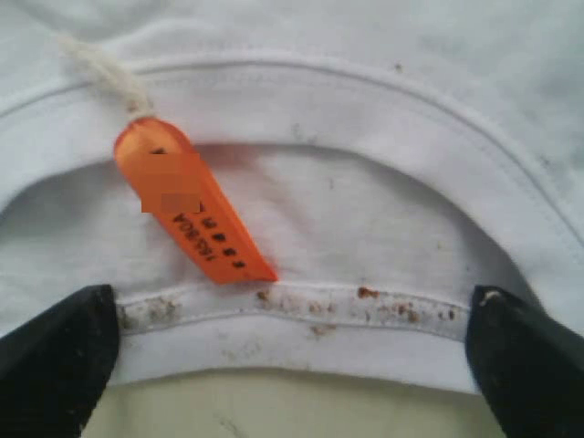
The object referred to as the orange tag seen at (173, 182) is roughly forty-seven millimetres long.
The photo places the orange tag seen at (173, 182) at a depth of one hundred one millimetres.
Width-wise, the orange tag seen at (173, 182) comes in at sixteen millimetres.
